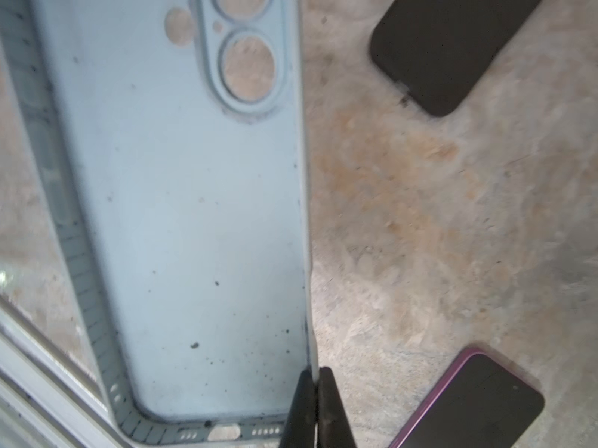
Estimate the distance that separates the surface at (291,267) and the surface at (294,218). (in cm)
approx. 1.5 centimetres

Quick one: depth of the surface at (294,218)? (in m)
approx. 0.080 metres

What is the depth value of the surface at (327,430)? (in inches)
approx. 2.4 inches

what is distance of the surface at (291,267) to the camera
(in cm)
approx. 8.3 centimetres

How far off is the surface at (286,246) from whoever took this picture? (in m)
approx. 0.081 metres

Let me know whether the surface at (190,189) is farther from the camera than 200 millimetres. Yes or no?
no

